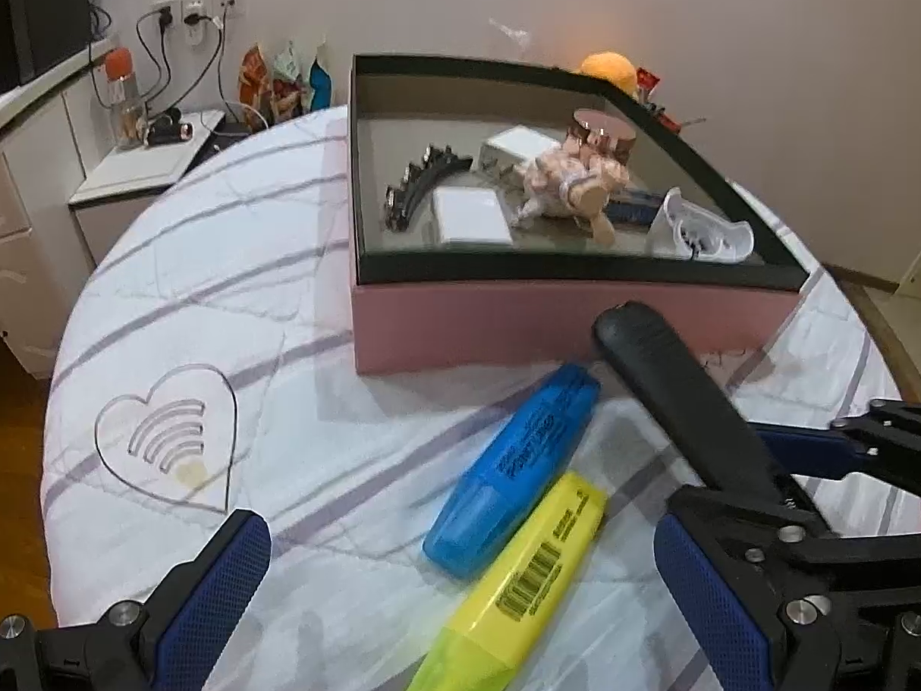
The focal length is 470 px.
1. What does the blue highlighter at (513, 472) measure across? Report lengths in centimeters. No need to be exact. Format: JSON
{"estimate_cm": 3}
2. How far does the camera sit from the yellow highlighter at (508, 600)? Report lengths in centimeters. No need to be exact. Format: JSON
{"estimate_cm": 13}
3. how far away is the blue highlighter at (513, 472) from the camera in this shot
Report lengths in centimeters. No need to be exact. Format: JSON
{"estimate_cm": 16}
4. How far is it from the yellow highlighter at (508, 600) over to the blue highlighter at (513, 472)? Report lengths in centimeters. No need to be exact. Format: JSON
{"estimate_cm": 5}
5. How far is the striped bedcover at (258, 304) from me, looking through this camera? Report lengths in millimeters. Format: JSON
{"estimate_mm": 204}
